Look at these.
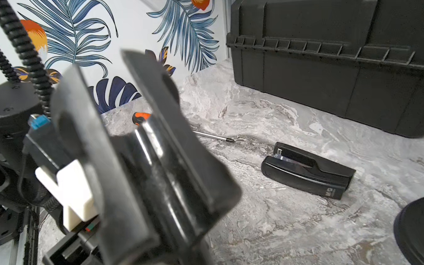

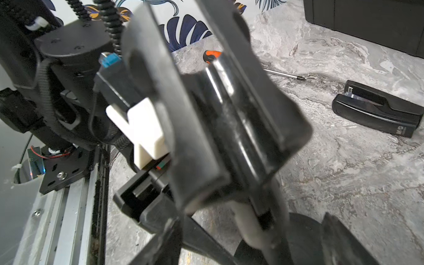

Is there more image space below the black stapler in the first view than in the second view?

no

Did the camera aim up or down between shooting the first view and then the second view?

down

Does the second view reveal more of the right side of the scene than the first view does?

no

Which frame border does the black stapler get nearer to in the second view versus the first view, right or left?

right

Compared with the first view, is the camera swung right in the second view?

no

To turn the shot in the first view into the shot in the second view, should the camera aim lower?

yes

